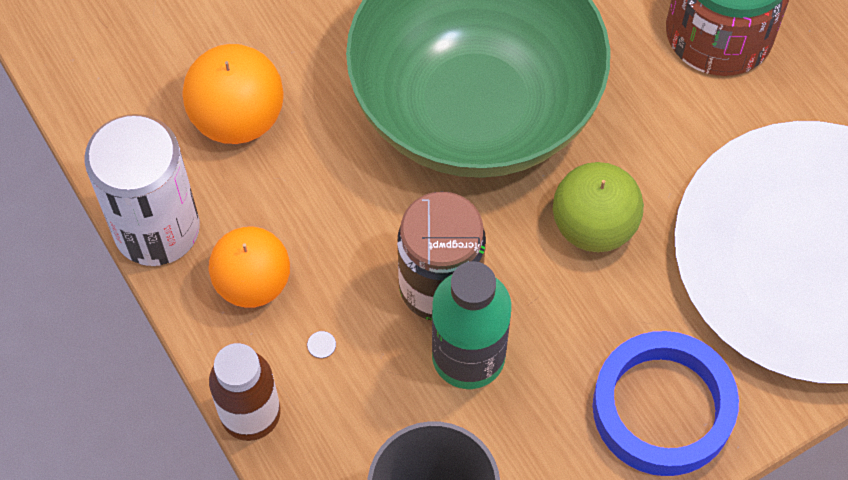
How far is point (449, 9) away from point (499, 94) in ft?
0.265

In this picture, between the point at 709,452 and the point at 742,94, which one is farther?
the point at 742,94

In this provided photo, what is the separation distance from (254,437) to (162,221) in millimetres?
168

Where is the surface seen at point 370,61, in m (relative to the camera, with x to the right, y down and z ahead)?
(-0.042, -0.139, 1.259)

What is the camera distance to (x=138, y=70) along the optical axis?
1.295 meters

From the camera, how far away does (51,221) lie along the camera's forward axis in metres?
2.276

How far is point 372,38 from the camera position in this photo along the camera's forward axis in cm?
126.2

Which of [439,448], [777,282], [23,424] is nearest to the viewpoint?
[439,448]

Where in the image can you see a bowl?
(478, 78)

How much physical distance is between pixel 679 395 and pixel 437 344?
185mm

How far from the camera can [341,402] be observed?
117.4 cm

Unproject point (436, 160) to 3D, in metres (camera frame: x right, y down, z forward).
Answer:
(0.009, -0.058, 1.179)

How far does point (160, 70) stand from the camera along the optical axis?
4.250 ft

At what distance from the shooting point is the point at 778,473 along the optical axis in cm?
211.7

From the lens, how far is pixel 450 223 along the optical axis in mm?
1124

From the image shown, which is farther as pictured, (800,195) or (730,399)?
(800,195)

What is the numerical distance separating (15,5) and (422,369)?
460 millimetres

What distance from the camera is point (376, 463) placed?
1045 mm
